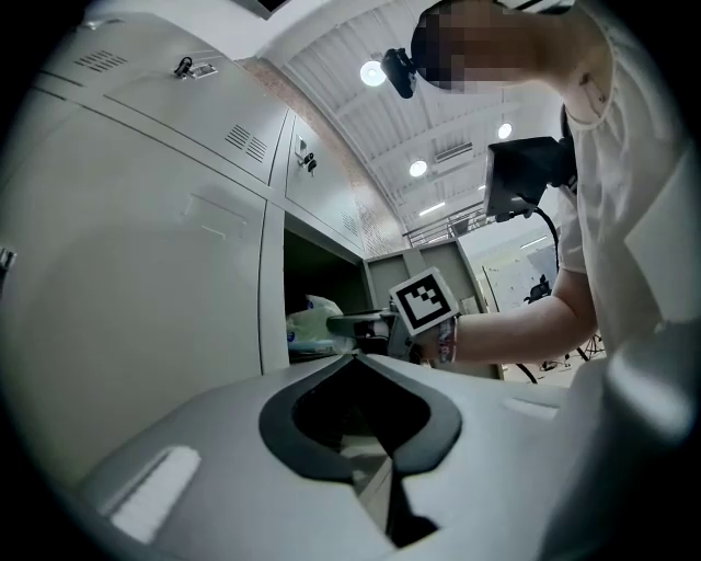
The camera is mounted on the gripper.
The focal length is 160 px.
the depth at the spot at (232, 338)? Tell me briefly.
The camera sees the spot at (232, 338) at a depth of 4.4 in.
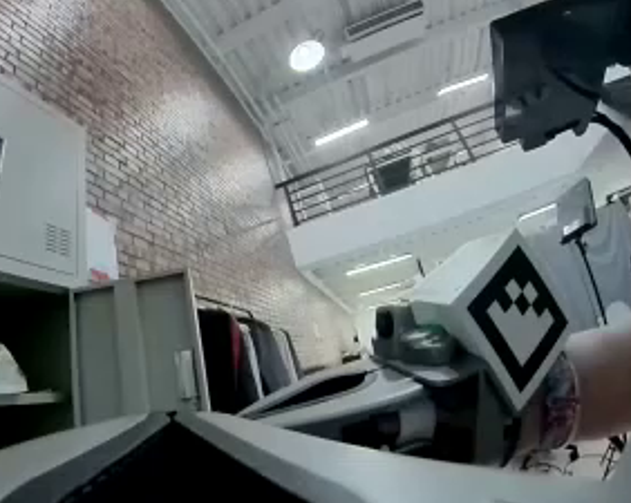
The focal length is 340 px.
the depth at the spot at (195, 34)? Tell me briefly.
The camera sees the spot at (195, 34) at a depth of 154.6 in.
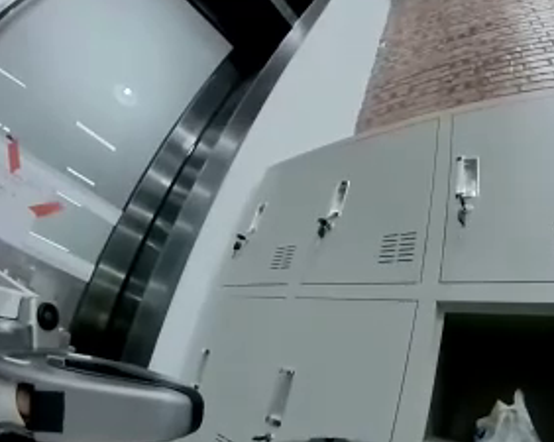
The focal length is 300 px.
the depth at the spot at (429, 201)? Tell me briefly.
The camera sees the spot at (429, 201) at a depth of 19.9 in.
